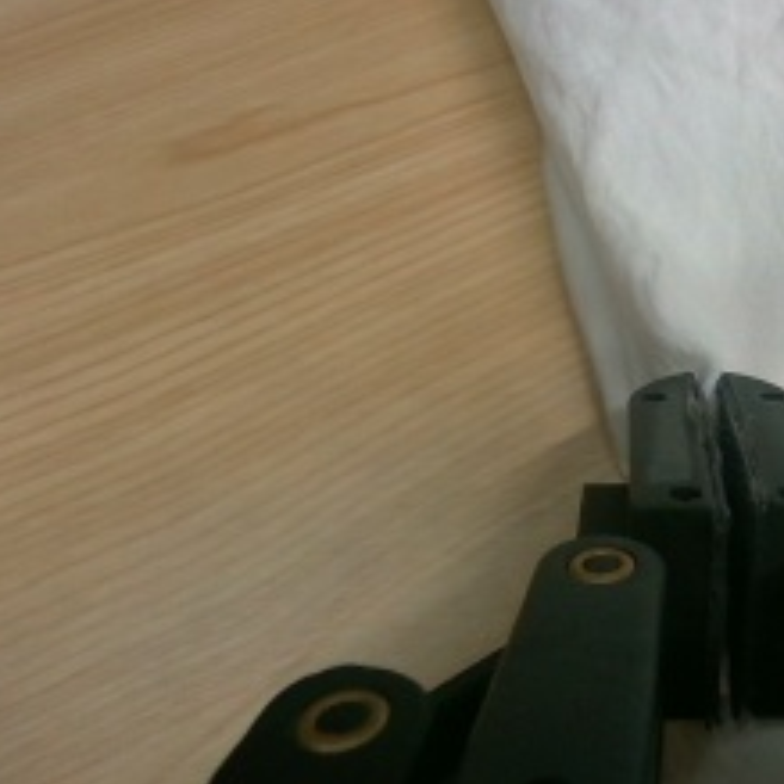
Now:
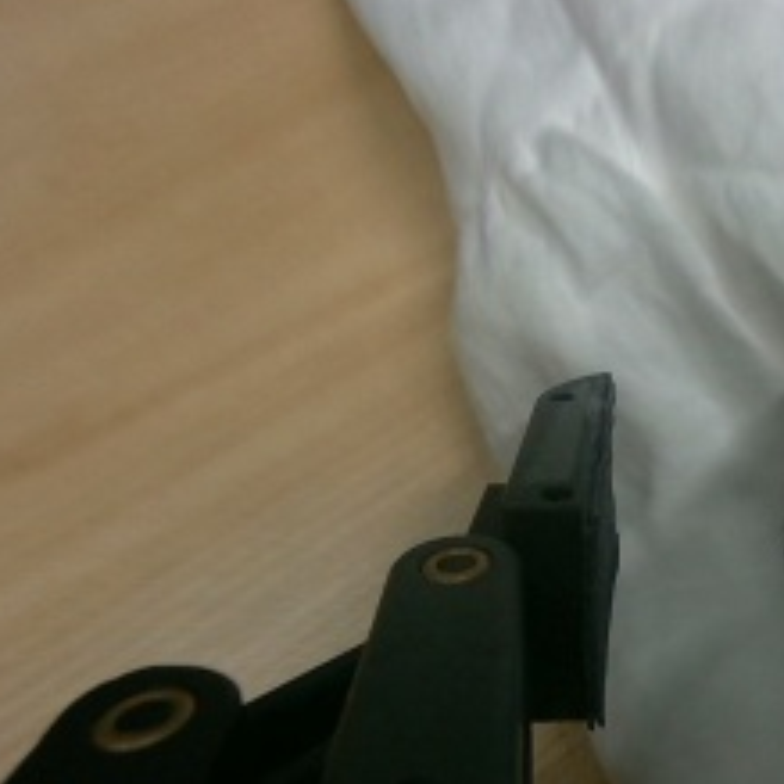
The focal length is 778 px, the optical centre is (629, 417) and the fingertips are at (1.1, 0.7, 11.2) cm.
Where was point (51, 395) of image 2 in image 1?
[225, 102]
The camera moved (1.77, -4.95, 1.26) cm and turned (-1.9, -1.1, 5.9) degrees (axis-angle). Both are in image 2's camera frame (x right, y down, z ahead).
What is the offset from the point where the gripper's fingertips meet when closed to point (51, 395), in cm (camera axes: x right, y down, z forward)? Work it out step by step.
Match in image 1: (225, 102)
Lens distortion: small
Corrected for the turn = (225, 102) rotated by (1.9, 1.1, -5.9) degrees = (207, 118)
Parallax in y = 118 - 395 = -277 px
Pixels from centre = 118 - 417 = -299 px
Depth = (focal length * move down - pixels from centre * move ahead) / parallax = (778 * (-4.95) - (-299) * 1.26) / (-277) = (-3851.1 - (-376.74)) / (-277) = -3474.36 / (-277) = 12.5 cm
Right of the camera = (x - centre x) * depth / focal length = (51 - 629) * 12.5 / 778 = -9.3 cm
Down from the camera = (y - centre y) * depth / focal length = (395 - 417) * 12.5 / 778 = -0.4 cm
From the fingertips = (right, down, depth) - fingertips = (-9.3, -0.4, 12.5) - (1.1, 0.7, 11.2) = (-10.4, -1.1, 1.3) cm
Would the fingertips close on that exact spot? no
